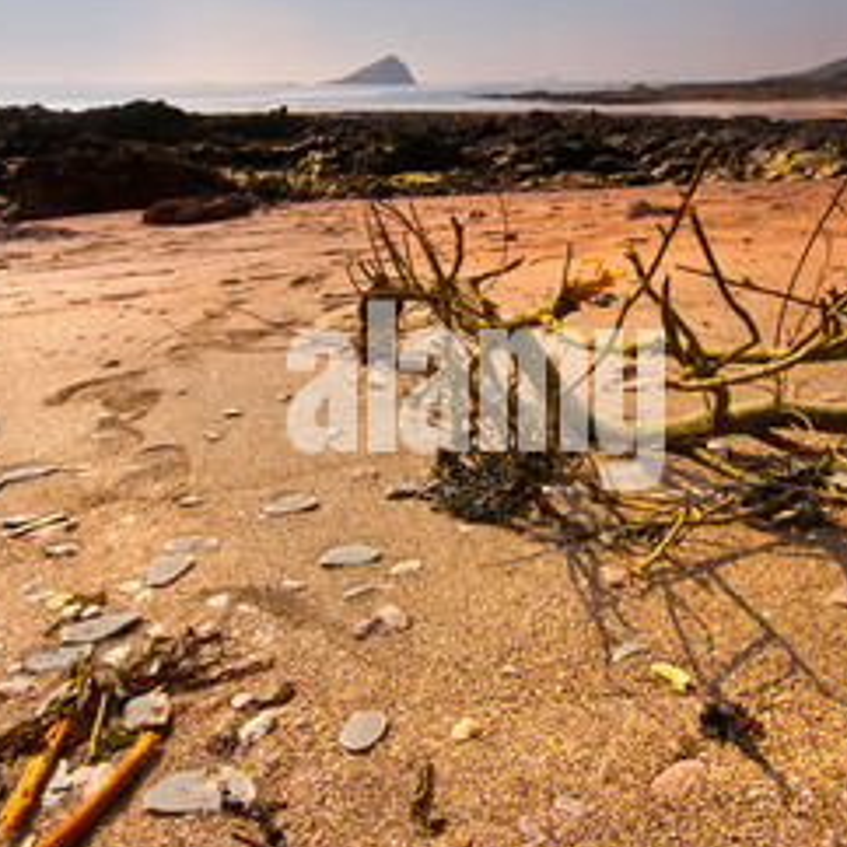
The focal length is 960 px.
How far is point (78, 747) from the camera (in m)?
0.733
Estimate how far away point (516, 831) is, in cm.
63.4
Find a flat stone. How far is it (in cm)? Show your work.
Position in the image: (197, 792)
Opposite edges: (145, 799), (250, 785)
Span in pixels = sqrt((250 - 145)^2 + (799 - 785)^2) = 106 px
Physical span: about 7.5 cm
Distance = focal length * physical span / span in pixels = 960 * 7.5 / 106 = 67.9 cm
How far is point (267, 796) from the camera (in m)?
0.672
